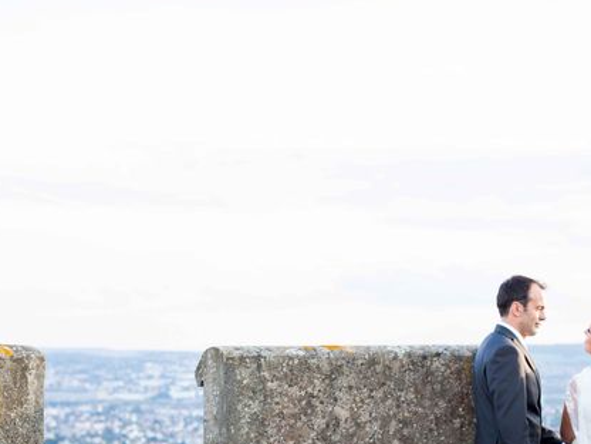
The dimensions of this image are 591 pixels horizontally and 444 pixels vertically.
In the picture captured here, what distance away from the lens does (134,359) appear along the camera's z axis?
43.1 metres

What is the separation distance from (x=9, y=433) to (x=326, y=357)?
1.57 metres

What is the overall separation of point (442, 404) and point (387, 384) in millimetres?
325

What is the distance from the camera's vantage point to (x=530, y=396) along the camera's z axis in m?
6.42

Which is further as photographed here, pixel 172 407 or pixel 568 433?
pixel 172 407

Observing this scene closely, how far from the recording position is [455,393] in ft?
21.9

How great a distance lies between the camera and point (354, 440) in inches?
255

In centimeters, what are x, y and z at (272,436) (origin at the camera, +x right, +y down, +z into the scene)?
(-11, 103, 630)

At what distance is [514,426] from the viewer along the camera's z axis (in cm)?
625

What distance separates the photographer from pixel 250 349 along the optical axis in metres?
6.31

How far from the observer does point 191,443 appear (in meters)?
32.0

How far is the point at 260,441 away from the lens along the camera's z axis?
247 inches

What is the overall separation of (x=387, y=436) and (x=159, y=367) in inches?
1409

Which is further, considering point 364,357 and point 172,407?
point 172,407

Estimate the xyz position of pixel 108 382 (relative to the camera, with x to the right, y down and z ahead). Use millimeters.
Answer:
(-6345, 5431, 44507)

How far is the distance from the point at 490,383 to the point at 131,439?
2625 cm

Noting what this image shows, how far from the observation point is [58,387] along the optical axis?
45.2 m

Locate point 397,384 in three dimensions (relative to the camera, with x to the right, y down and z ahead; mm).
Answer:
(511, 819, 6579)

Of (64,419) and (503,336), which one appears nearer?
(503,336)

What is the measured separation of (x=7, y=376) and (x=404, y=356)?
1.98m

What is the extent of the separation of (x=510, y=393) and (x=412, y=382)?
0.56 metres
